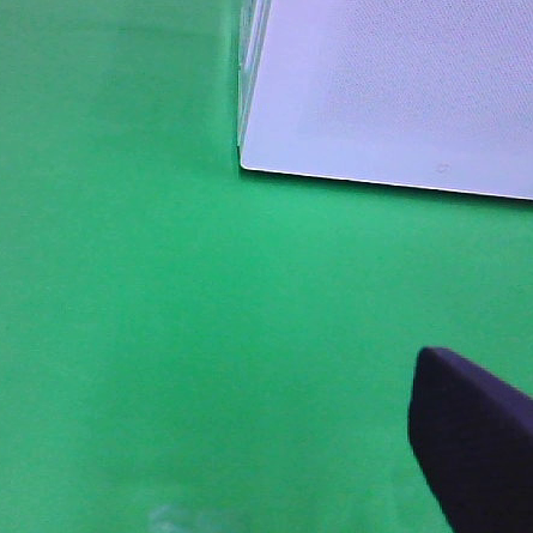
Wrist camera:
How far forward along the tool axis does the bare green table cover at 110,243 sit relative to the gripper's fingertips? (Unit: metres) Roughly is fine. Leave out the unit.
0.36
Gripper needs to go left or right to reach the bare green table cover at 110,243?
left
